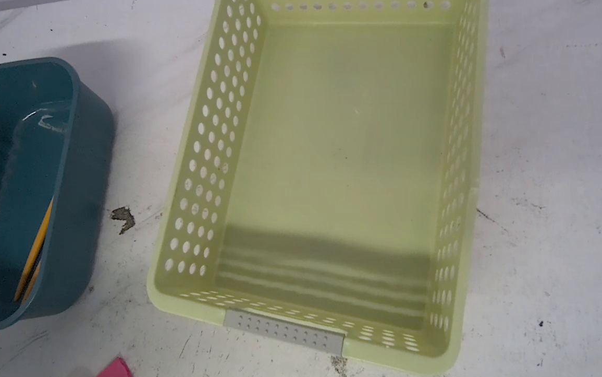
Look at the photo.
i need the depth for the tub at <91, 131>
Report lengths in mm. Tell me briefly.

359mm or so.

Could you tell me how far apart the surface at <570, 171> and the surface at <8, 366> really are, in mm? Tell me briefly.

I get 552mm.

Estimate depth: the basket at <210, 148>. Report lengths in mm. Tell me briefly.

Roughly 304mm from the viewpoint.

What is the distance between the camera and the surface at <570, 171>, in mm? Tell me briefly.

Somewhere near 280mm.

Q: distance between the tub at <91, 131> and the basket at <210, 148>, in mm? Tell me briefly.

My estimate is 145mm.

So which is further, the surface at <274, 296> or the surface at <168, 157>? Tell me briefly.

It would be the surface at <168, 157>.

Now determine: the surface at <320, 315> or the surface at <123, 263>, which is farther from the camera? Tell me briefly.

the surface at <123, 263>

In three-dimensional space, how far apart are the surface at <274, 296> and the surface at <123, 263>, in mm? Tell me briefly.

Best guess: 164mm.

